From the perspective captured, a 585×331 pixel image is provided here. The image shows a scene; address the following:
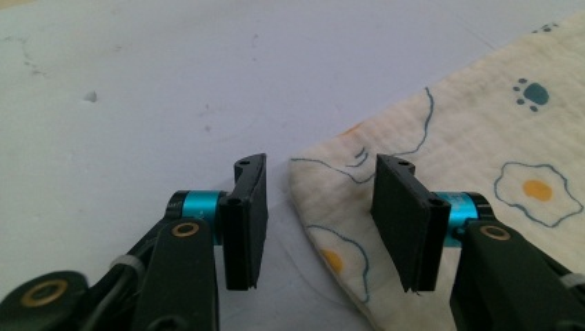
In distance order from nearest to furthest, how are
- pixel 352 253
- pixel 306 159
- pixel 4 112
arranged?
pixel 352 253, pixel 306 159, pixel 4 112

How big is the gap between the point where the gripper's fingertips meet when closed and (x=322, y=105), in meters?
0.042

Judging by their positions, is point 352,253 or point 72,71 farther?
point 72,71

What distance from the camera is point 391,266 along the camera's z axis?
3.41 inches

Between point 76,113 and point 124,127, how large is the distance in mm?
25

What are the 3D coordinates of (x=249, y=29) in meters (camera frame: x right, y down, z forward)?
(-0.024, -0.074, 0.163)

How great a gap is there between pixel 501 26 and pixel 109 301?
213 millimetres

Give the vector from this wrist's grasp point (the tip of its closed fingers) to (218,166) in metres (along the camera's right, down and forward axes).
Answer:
(-0.039, -0.007, 0.007)

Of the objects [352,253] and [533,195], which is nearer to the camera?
[352,253]

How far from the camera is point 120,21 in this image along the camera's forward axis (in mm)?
166

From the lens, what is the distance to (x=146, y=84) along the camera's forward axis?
14.2cm

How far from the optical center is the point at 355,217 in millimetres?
94

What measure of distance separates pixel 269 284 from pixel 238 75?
98 mm

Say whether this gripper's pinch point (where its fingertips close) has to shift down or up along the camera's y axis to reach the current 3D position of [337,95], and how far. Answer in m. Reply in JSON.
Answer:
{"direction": "up", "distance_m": 0.040}

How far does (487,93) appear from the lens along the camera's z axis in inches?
5.56

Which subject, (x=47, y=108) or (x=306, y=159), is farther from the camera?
(x=47, y=108)

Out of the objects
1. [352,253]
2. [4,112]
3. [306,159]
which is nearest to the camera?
[352,253]

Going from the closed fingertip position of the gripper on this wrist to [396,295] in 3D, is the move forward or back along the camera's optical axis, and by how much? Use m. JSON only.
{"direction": "back", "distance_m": 0.031}

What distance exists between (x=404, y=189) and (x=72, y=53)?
0.571 ft

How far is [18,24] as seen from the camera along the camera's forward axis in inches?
6.47

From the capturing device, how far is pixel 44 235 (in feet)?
0.348

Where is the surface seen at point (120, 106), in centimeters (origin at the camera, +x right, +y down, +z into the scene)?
(-7.8, -2.7, 13.5)

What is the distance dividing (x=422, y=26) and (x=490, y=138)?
0.077m

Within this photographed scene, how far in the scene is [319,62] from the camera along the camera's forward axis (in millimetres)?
150

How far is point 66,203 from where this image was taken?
112 millimetres

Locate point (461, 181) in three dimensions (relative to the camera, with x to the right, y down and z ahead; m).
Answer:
(0.058, 0.005, 0.102)

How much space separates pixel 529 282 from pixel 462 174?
0.189ft
